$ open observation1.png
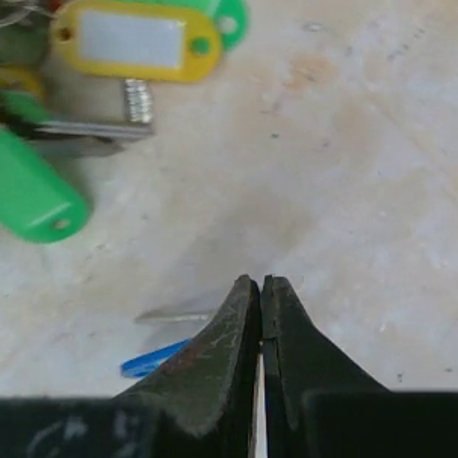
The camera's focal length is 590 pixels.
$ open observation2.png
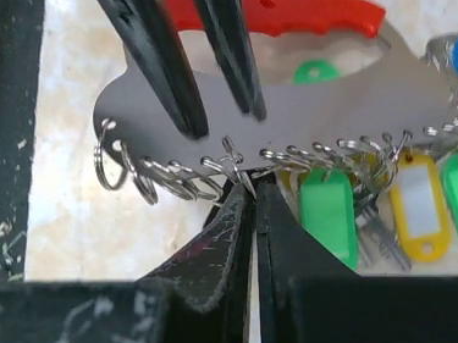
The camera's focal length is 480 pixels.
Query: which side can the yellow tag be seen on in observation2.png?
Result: right
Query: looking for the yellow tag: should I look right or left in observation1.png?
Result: left
